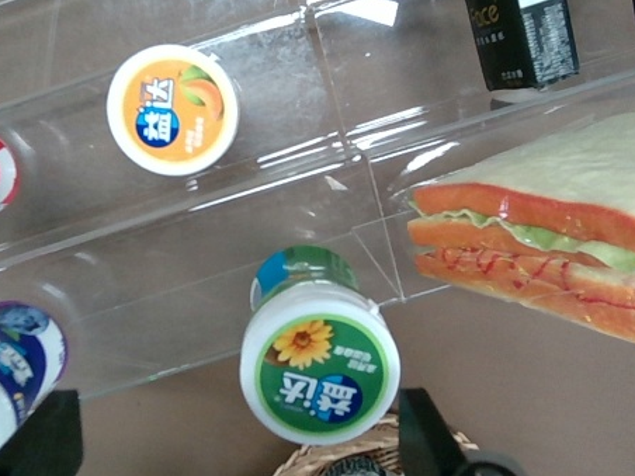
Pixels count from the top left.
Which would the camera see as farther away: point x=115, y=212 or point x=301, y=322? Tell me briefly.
Probably point x=115, y=212.
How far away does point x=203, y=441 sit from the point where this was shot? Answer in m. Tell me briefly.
About 0.438 meters.
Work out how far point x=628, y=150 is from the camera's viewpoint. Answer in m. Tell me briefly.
It's 0.200 meters away.
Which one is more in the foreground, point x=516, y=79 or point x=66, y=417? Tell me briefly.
point x=66, y=417
